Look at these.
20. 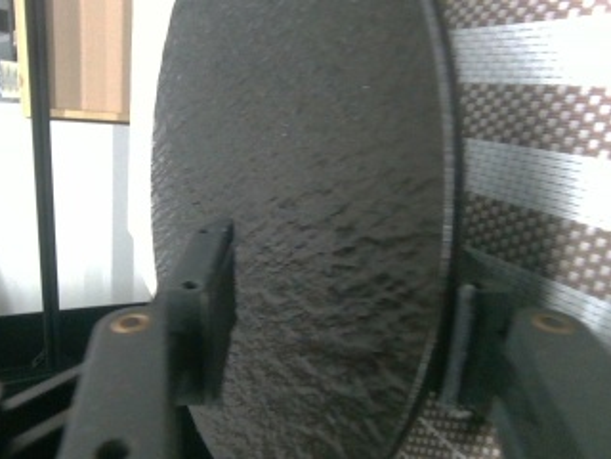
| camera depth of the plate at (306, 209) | 5 in |
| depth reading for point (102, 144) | 50 in |
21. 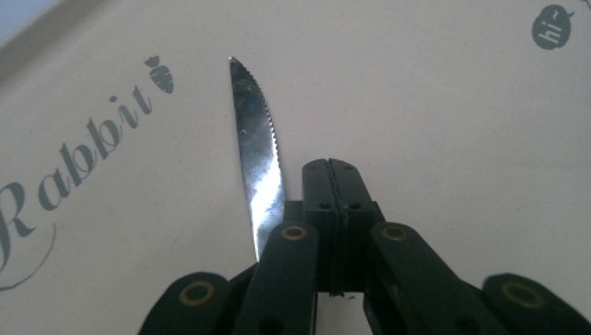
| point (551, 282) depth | 5 in |
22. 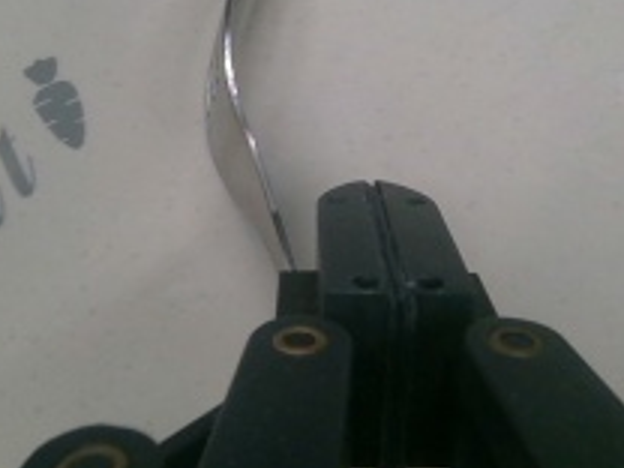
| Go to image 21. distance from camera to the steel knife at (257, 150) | 5 in |
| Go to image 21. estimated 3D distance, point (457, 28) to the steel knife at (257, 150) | 5 in |
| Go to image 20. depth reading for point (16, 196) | 45 in |
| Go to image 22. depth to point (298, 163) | 5 in |
